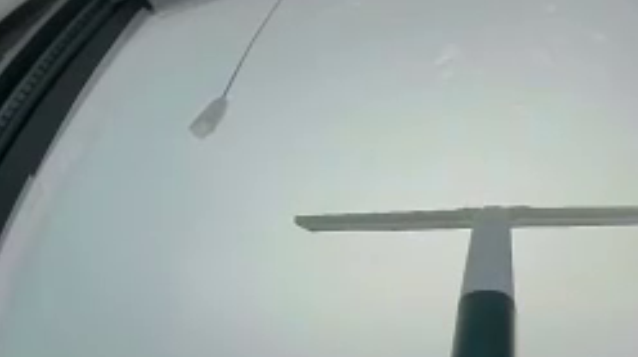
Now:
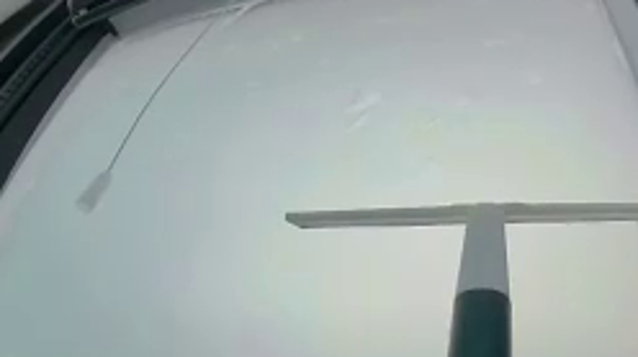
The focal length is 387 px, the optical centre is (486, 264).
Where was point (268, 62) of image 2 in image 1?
[320, 33]
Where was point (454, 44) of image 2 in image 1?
[509, 14]
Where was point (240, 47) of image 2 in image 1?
[283, 20]
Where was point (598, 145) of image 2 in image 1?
out of view
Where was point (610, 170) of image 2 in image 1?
out of view
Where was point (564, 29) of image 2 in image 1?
[609, 1]
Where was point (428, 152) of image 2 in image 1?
[512, 110]
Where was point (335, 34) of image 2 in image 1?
[385, 6]
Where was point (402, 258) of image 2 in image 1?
[510, 203]
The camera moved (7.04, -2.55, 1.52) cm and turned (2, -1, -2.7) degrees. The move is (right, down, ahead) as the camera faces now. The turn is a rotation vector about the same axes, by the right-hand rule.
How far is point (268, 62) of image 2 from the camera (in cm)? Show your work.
Match in image 1: (320, 33)
Lens distortion: too large to triangulate
Estimated depth ≈ 34.6 cm
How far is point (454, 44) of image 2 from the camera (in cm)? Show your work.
Match in image 1: (509, 14)
Lens distortion: too large to triangulate
Estimated depth ≈ 33.6 cm
